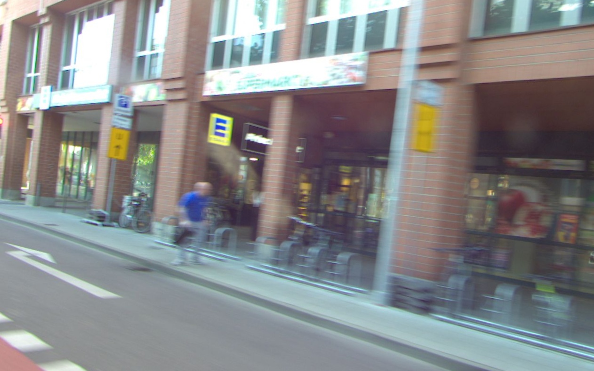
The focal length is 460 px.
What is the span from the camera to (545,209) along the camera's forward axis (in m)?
10.2

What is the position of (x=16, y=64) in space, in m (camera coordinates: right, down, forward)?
(-12.17, -5.04, 21.70)

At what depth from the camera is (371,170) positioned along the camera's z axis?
13441mm

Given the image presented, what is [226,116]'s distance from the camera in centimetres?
1357

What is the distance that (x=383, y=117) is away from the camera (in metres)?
11.3

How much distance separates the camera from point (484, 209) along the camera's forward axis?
549 inches

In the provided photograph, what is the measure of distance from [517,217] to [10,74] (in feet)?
70.3

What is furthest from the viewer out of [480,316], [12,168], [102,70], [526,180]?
[12,168]

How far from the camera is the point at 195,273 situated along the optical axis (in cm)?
860

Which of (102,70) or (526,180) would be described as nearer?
(526,180)

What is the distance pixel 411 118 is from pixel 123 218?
1050 cm

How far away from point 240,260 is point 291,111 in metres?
3.40

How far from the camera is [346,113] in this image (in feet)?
37.4

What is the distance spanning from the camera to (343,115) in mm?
11771

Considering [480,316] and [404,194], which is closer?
[480,316]

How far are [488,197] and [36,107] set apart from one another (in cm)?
1719

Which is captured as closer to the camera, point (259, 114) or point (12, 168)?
point (259, 114)

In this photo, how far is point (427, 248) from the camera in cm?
761

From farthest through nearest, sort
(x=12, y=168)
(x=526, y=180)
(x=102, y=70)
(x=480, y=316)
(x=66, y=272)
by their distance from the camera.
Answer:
(x=12, y=168) > (x=102, y=70) > (x=526, y=180) > (x=66, y=272) > (x=480, y=316)

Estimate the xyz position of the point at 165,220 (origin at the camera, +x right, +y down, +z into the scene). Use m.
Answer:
(-3.21, 0.85, 11.66)

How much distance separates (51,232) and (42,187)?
7689 mm

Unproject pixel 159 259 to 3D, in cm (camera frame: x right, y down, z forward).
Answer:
(-281, 148, 972)

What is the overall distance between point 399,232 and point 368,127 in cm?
542
